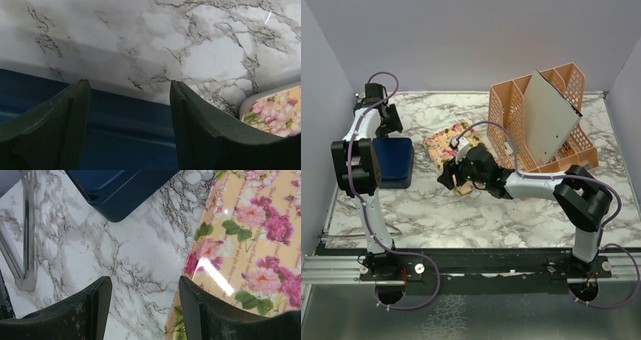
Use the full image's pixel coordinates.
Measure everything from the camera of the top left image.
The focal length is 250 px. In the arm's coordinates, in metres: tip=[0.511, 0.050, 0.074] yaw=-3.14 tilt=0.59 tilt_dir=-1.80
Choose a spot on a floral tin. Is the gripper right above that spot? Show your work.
Floral tin: pixel (298, 105)
Going straight down, the gripper lands at: (122, 59)
Offset right in the picture: about 0.167 m
Offset up in the picture: about -0.054 m
Picture right, in the arm's axes = (cos(yaw), sin(yaw)) = (cos(-3.14), sin(-3.14)) = (-1.000, -0.002)
Picture up, in the arm's axes = (-sin(yaw), cos(yaw)) = (0.002, -1.000)
Move = offset right * picture right + offset up * picture up = 0.167 * (-1.000, -0.002) + (-0.054) * (0.002, -1.000) = (-0.167, 0.054) m
New position = tip + move = (0.511, 0.050) + (-0.167, 0.054) = (0.344, 0.104) m
Length of the move = sqrt((-0.167)^2 + 0.054^2) = 0.176 m
Lined up (within 0.02 m)? 0.176 >= 0.02, so no
